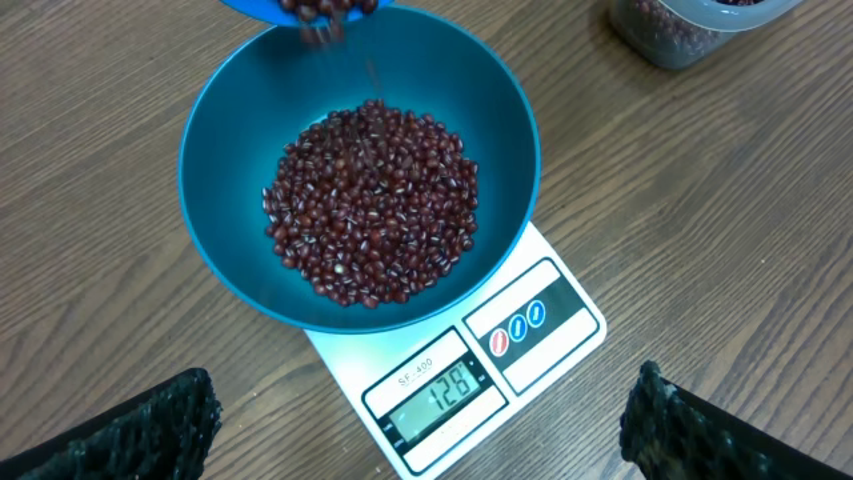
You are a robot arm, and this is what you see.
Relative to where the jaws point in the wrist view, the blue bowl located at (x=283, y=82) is 0.046 m up.
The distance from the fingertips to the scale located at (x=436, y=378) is 0.165 m.
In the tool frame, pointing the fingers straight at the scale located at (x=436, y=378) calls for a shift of 0.006 m to the right and 0.111 m down.
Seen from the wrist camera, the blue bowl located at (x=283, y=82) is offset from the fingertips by 0.081 m to the left.
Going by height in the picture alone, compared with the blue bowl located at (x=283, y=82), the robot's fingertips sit lower.
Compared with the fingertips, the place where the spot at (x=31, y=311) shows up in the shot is higher.
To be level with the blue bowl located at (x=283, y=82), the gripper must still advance 0.185 m.
